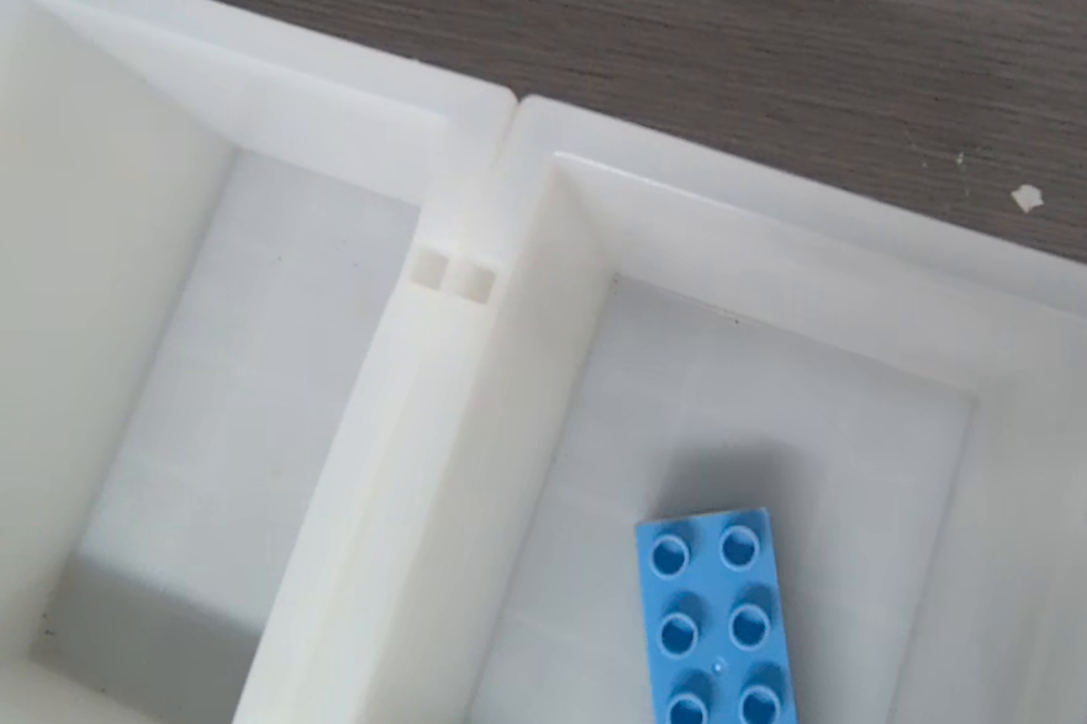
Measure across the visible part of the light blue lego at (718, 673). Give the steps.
Actual size ≈ 3.1 cm
Endpoints: (651, 681), (789, 666)
Size in pixels = √((789 − 651)² + (681 − 666)²) = 139 px
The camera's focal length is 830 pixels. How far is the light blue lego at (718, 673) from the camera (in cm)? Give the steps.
Depth = focal length × actual size ÷ size in pixels = 830 × 3.1 ÷ 139 = 18.5 cm
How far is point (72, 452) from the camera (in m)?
0.221
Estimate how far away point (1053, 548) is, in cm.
13.5
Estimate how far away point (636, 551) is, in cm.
21.0
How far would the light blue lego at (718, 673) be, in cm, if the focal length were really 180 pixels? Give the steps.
Depth = focal length × actual size ÷ size in pixels = 180 × 3.1 ÷ 139 = 4.0 cm
